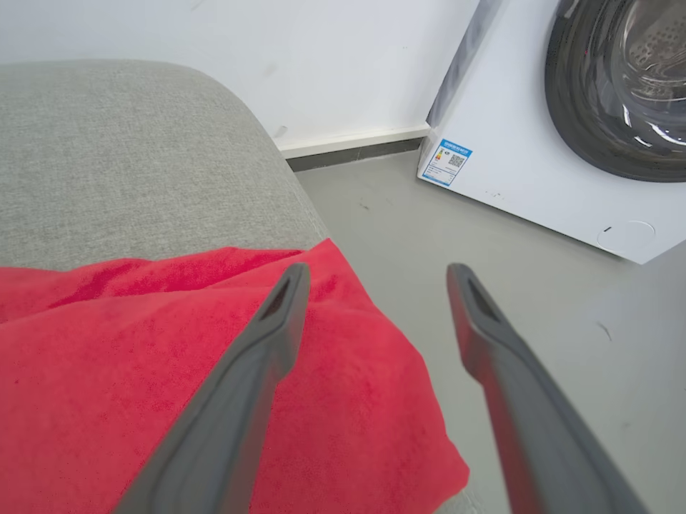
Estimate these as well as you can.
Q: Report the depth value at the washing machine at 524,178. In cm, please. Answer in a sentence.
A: The estimated depth of the washing machine at 524,178 from the camera is 70.3cm.
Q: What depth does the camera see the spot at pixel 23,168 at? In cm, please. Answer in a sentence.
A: The distance from the camera to the spot at pixel 23,168 is 19.4cm.
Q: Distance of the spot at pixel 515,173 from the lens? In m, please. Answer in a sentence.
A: Relative to the camera, the spot at pixel 515,173 sits at a depth of 0.699m.
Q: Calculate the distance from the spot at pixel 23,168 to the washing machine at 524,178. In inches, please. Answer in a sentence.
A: A string stretched from the spot at pixel 23,168 to the washing machine at 524,178 would measure 30.0in.
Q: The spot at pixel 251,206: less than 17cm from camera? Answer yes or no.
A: no
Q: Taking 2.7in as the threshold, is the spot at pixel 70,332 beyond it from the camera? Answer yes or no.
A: yes
